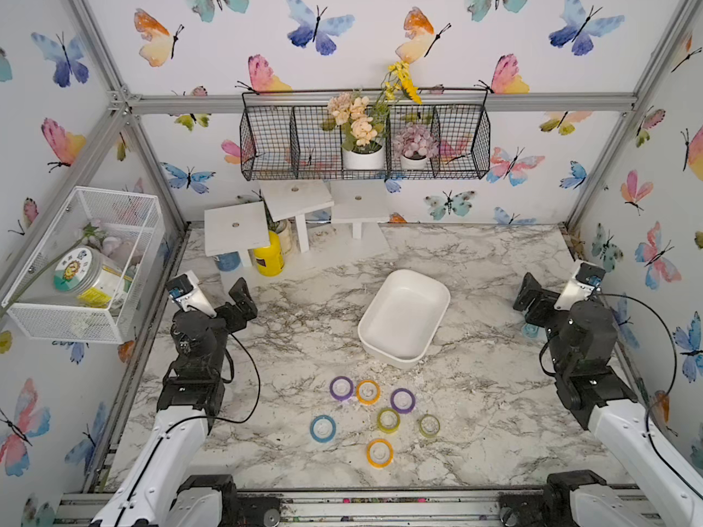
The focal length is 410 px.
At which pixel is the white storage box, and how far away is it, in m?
(402, 323), 1.024 m
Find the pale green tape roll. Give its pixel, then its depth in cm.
(429, 424), 86.4 cm
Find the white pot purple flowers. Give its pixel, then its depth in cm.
(415, 143), 88.9 cm
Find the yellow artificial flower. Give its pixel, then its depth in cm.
(403, 80), 82.8 cm
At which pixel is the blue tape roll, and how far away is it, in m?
(313, 434), 0.850 m
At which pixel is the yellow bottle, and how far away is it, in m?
(269, 261), 1.040 m
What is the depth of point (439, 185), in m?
1.19
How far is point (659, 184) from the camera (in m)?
0.94
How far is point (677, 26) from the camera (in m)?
0.82
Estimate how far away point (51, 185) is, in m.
0.77
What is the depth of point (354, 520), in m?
0.77
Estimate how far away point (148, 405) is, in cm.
89.7
